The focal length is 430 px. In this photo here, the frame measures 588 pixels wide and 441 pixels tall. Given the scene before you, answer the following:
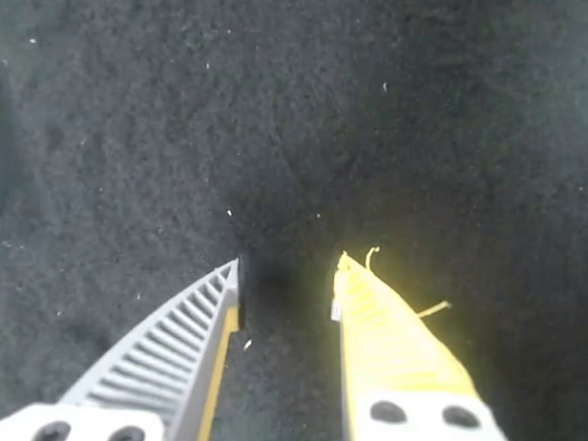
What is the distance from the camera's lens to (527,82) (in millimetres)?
130

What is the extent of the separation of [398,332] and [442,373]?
14 mm

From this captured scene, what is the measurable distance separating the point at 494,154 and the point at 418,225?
3.1 centimetres

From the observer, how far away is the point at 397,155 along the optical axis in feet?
0.425

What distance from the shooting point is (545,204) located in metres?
0.131

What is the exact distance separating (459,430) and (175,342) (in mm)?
59

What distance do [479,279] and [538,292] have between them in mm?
18

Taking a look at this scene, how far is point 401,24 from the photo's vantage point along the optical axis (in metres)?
0.128

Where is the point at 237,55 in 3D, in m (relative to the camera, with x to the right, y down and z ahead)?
(-0.017, -0.048, 0.127)

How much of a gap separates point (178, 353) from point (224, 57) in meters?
0.083

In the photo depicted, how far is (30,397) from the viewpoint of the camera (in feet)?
0.426

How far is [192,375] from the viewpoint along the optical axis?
0.290ft

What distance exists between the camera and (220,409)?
0.132 m

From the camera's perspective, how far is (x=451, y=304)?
132mm

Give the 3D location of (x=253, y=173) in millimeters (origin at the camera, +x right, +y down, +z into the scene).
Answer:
(-12, -14, 128)

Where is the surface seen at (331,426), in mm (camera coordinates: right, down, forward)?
(11, 62, 133)

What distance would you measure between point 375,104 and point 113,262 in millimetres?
91

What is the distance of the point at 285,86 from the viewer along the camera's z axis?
128 mm
